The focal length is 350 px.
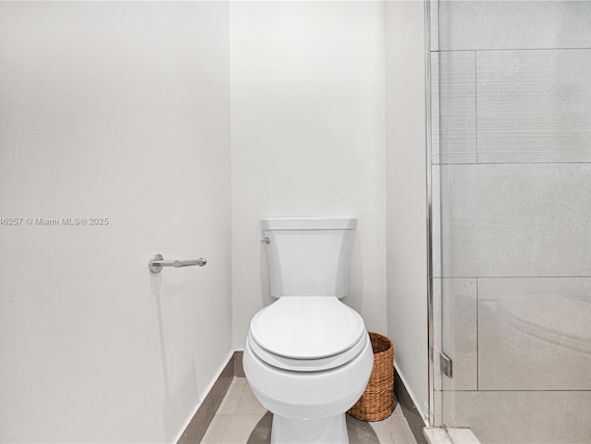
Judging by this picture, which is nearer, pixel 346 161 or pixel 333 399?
pixel 333 399

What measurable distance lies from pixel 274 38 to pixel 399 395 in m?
1.67

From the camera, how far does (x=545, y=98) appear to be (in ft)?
2.72

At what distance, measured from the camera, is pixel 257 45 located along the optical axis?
5.43 feet

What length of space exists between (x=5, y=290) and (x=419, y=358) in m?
1.11

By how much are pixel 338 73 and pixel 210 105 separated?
65 cm

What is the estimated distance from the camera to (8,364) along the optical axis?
0.54 meters

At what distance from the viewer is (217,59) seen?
1.46m

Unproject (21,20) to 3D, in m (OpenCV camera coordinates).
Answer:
(-0.43, -0.31, 0.55)

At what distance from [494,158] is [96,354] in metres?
1.05

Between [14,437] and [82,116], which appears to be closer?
[14,437]

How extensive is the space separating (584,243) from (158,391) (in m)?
1.09

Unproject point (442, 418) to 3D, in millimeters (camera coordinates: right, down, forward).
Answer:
(450, 597, 1036)

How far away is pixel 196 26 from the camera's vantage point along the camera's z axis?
4.04 ft

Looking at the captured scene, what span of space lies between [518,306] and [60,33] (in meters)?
1.17

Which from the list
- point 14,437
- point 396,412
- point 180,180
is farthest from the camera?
point 396,412

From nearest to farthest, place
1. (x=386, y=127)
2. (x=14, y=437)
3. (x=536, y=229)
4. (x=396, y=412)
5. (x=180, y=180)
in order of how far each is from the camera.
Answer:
1. (x=14, y=437)
2. (x=536, y=229)
3. (x=180, y=180)
4. (x=396, y=412)
5. (x=386, y=127)

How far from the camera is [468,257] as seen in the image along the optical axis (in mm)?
985

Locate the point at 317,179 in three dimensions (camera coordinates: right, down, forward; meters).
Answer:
(0.10, -0.20, 1.62)

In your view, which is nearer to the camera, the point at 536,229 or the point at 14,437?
the point at 14,437

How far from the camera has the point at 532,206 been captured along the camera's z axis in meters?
0.85

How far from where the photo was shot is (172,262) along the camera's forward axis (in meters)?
0.90

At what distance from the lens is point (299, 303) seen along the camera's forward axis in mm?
1316
